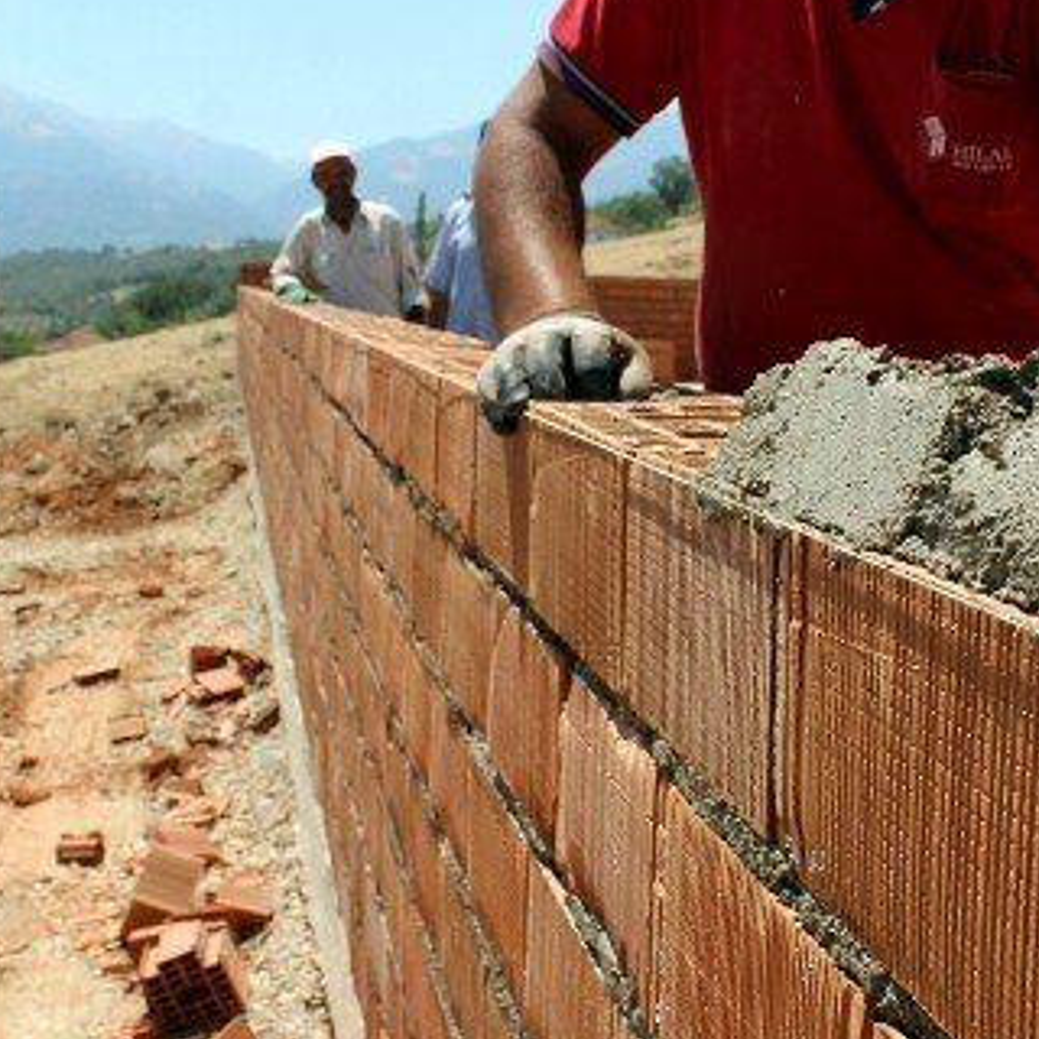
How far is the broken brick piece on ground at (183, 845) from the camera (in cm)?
634.0
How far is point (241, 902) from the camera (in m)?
5.707
